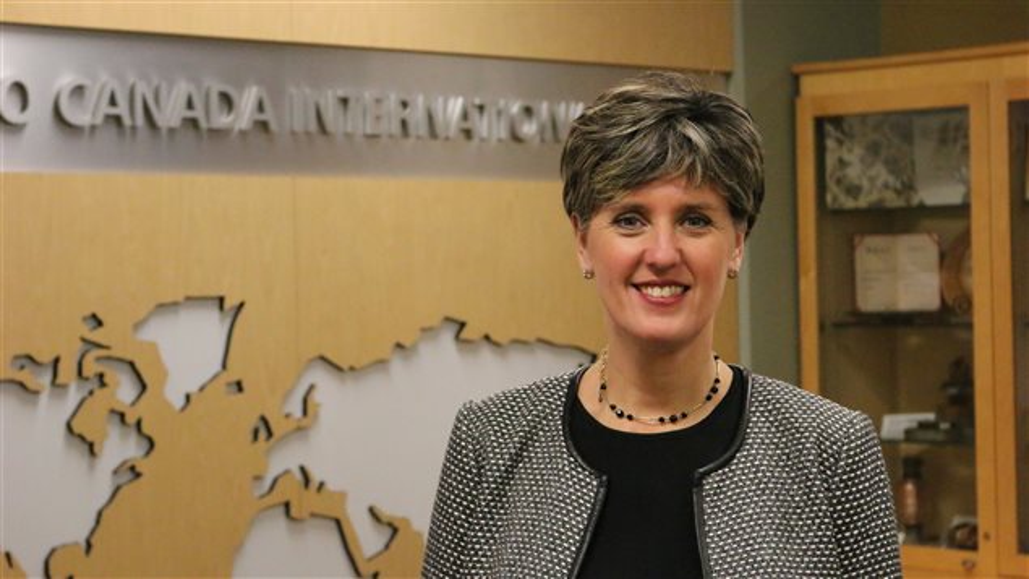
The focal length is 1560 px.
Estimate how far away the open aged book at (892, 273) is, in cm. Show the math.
Endpoints: (853, 272), (940, 272)
Physical span ~ 25.8 cm
Span in the image = 940 - 853 = 87 px
Distance = focal length * physical span / span in the image = 1560 * 25.8 / 87 = 462.6 cm
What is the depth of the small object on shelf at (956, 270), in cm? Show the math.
Endpoints: (960, 231), (962, 314)
Physical span ~ 23.8 cm
Span in the image = sqrt((962 - 960)**2 + (314 - 231)**2) = 83 px
Distance = focal length * physical span / span in the image = 1560 * 23.8 / 83 = 447.3 cm
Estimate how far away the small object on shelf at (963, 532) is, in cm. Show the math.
Endpoints: (960, 514), (960, 549)
Physical span ~ 9.9 cm
Span in the image = 549 - 514 = 35 px
Distance = focal length * physical span / span in the image = 1560 * 9.9 / 35 = 441.3 cm
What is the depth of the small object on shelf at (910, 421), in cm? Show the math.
Endpoints: (880, 422), (935, 421)
Physical span ~ 16.5 cm
Span in the image = sqrt((935 - 880)**2 + (422 - 421)**2) = 55 px
Distance = focal length * physical span / span in the image = 1560 * 16.5 / 55 = 468.0 cm
